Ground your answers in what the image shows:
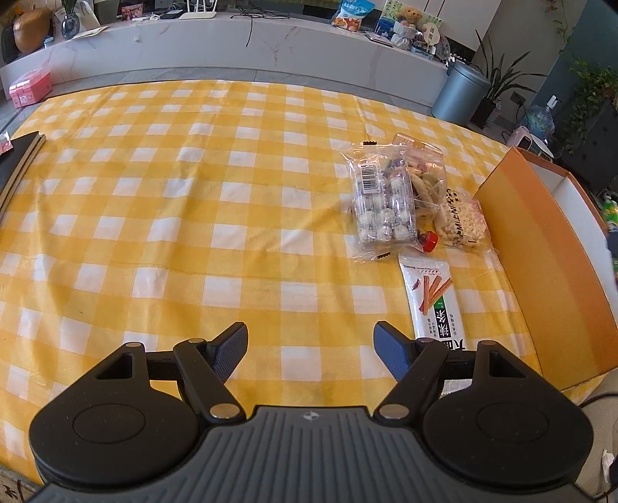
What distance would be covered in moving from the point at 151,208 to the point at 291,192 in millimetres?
148

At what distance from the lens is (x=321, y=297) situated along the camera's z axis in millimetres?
241

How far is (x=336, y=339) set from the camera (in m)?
0.224

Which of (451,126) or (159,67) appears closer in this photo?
(451,126)

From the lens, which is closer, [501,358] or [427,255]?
[501,358]

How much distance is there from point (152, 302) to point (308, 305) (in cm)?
12.8

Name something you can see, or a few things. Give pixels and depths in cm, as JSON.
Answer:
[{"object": "worktop", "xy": [161, 217], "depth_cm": 24.9}]

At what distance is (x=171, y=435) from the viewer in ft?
0.158

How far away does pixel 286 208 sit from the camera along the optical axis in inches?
11.28

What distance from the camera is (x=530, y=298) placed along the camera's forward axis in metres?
0.270

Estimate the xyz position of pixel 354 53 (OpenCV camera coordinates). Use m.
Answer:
(0.245, -1.128, 1.291)

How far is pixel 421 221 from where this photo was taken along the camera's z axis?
1.015 ft

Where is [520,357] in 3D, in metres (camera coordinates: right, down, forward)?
(0.236, 0.111, 0.247)

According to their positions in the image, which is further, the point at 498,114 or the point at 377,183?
the point at 498,114

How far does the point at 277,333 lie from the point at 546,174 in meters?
0.450

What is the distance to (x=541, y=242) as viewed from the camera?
250mm

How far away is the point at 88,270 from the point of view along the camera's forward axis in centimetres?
20.2

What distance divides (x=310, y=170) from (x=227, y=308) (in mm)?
192
